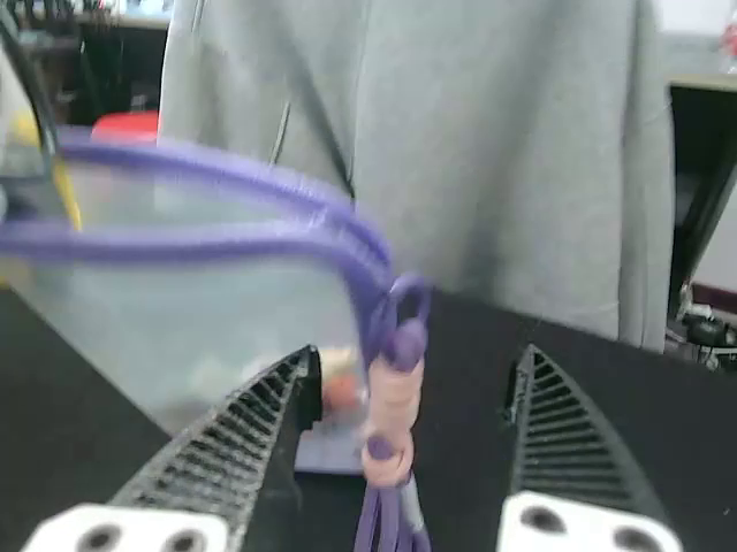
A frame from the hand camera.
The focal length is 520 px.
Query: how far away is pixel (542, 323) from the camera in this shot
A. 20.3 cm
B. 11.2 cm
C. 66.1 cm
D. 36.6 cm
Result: D. 36.6 cm
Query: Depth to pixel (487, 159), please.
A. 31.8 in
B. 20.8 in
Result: B. 20.8 in
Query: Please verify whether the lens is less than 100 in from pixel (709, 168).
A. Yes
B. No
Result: A. Yes
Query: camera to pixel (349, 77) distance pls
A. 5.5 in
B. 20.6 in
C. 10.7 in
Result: B. 20.6 in
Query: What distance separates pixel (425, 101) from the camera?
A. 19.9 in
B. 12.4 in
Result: A. 19.9 in
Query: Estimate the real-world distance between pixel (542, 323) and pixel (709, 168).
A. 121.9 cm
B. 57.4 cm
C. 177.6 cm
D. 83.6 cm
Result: A. 121.9 cm
